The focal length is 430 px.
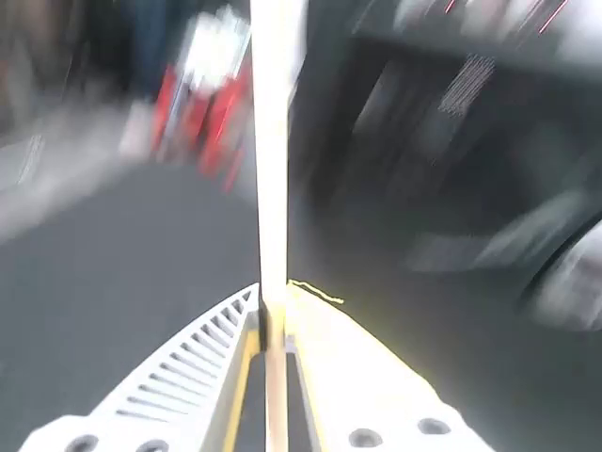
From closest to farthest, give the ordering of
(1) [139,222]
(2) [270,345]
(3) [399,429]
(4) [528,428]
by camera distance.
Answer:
(3) [399,429], (2) [270,345], (4) [528,428], (1) [139,222]

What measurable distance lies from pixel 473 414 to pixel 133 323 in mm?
291

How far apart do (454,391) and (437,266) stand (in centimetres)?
13.9

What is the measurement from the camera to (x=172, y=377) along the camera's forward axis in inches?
3.38

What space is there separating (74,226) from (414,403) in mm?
437

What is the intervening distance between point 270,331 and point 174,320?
0.28 m

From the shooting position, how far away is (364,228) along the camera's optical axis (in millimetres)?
488

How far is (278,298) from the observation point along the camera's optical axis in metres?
0.12

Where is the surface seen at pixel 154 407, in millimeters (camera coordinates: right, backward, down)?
(-25, -78, 34)

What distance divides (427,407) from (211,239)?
385 mm

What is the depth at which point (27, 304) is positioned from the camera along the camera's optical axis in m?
0.37

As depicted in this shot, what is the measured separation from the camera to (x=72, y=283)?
0.39m

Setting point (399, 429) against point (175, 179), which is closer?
point (399, 429)

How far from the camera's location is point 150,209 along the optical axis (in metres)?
0.47

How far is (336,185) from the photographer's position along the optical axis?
1.785 ft

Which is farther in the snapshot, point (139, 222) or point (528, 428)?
point (139, 222)

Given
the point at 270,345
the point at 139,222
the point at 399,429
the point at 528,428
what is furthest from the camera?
the point at 139,222

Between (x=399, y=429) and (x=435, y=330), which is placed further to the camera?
(x=435, y=330)

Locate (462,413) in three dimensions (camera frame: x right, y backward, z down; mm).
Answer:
(138, -345, 155)

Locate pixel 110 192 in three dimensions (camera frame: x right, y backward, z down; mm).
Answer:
(-203, -483, -31)

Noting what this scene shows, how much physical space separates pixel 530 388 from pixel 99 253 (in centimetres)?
41.0

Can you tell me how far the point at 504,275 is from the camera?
0.46m

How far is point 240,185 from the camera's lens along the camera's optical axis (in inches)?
20.34
